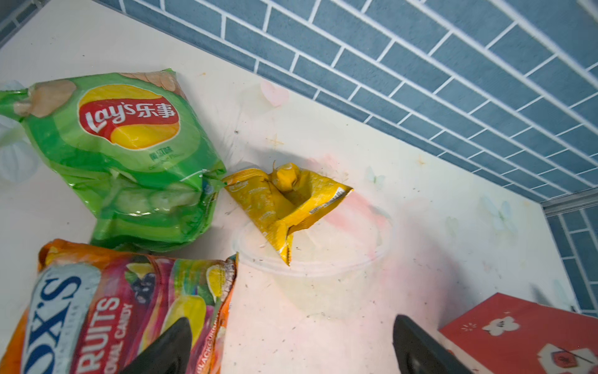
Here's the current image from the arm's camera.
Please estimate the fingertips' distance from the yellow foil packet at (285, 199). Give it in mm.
Around 163 millimetres to the yellow foil packet at (285, 199).
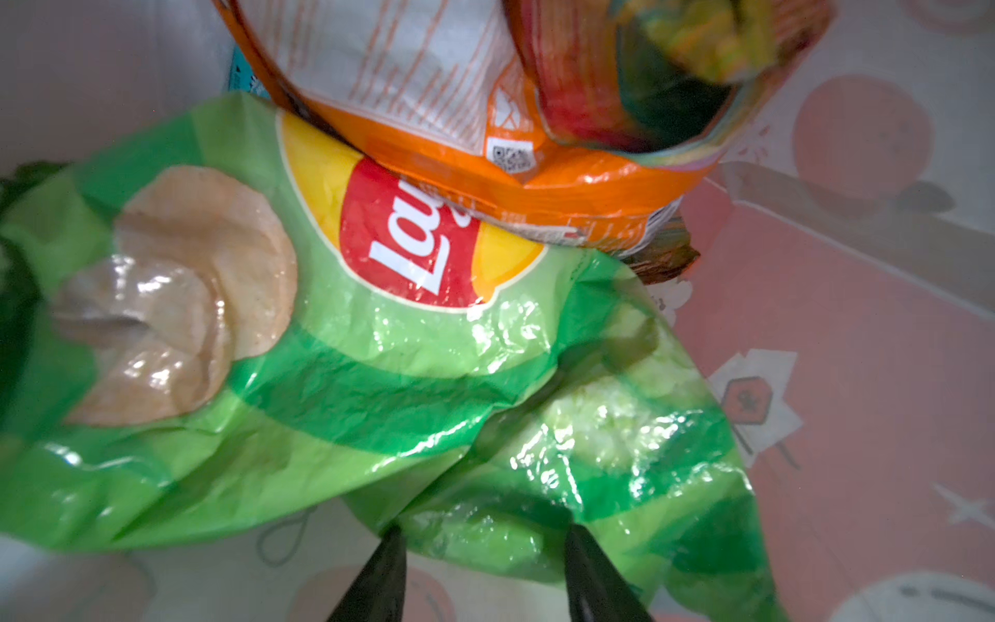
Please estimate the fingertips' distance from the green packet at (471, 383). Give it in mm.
Around 40 millimetres to the green packet at (471, 383).
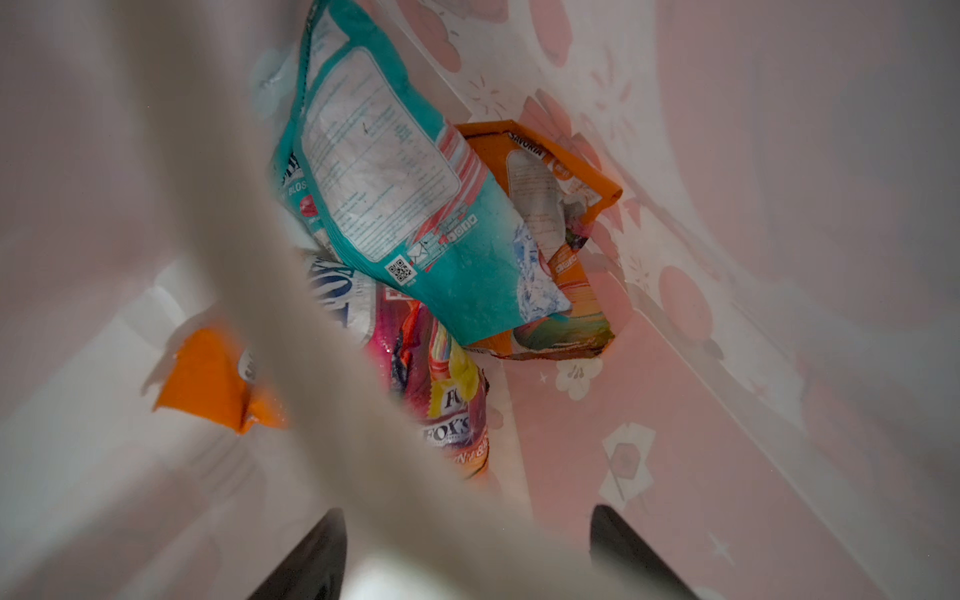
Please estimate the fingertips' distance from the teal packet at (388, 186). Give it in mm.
Around 123 millimetres to the teal packet at (388, 186).
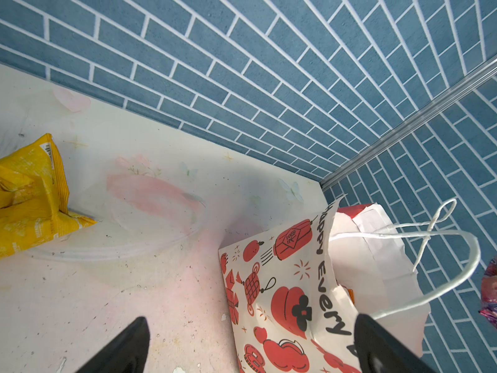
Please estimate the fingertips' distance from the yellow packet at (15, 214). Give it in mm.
Around 295 millimetres to the yellow packet at (15, 214).
